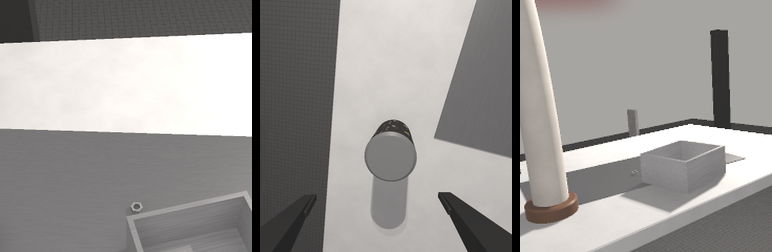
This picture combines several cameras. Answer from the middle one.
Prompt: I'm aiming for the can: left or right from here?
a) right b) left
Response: a

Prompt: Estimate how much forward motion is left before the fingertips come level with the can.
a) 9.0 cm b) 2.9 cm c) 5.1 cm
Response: a

